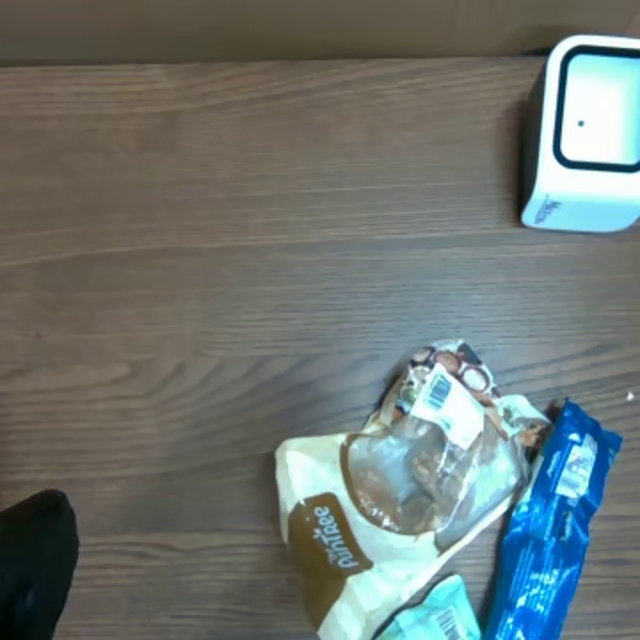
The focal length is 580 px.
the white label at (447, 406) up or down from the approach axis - down
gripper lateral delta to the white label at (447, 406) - right: 5.1 centimetres
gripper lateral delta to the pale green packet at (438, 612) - right: 4.4 centimetres
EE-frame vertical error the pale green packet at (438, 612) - down: 27.5 centimetres
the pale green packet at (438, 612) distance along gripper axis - 19.2 centimetres
